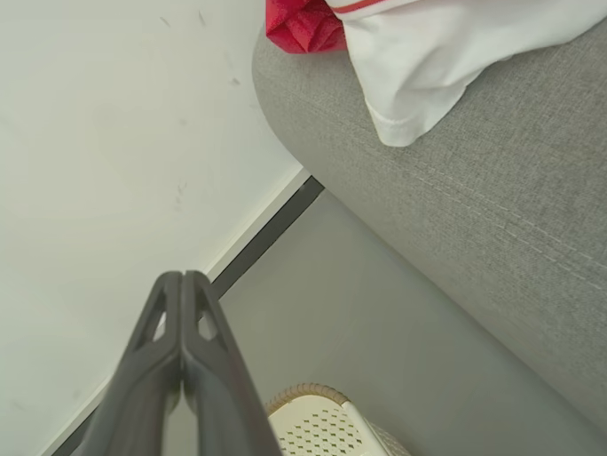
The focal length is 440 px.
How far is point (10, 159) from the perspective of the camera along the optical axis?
21.21 inches

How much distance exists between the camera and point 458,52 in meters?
0.218

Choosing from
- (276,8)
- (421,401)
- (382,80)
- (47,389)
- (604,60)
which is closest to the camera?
(604,60)

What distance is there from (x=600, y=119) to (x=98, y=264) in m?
0.668

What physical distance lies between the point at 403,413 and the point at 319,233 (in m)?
0.319

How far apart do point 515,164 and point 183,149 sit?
1.683 feet

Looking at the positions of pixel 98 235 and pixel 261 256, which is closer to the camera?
pixel 98 235

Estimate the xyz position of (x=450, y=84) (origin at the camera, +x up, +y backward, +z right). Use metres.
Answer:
(0.067, -0.227, 0.067)

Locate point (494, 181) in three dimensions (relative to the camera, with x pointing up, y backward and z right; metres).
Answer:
(0.020, -0.221, 0.085)

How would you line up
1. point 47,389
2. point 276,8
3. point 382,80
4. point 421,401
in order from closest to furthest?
point 382,80 < point 276,8 < point 421,401 < point 47,389

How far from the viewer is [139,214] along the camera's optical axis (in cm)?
66.0

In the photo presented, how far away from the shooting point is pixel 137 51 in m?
0.550

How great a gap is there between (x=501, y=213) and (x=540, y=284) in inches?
1.37

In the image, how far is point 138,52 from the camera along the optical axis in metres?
0.552

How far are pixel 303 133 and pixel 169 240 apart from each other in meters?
0.398

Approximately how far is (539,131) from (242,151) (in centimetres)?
51.8

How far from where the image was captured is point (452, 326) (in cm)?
53.7

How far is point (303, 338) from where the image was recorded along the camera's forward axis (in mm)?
654

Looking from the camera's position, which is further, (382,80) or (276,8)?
(276,8)

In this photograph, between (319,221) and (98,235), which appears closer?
(98,235)

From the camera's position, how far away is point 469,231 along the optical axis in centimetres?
24.0

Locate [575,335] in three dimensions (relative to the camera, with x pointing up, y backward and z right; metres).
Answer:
(-0.046, -0.204, 0.113)

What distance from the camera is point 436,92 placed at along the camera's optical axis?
0.235 m
